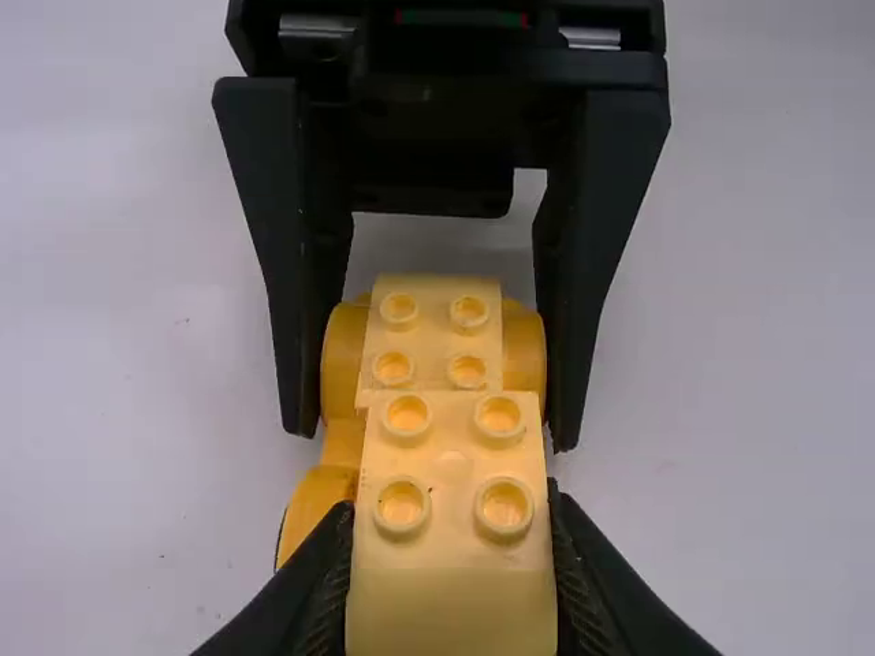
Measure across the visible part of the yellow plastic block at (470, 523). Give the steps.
Real size ≈ 3.1 cm
Opposite edges: (356, 523), (548, 523)
Size in the image = 548 - 356 = 192 px
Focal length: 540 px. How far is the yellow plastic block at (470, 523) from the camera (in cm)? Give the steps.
Distance = focal length · real size / size in the image = 540 · 3.1 / 192 = 8.7 cm
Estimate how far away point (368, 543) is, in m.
0.084
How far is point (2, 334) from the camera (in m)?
0.176
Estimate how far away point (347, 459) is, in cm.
11.9
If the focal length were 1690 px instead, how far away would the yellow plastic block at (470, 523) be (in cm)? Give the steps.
Distance = focal length · real size / size in the image = 1690 · 3.1 / 192 = 27.3 cm
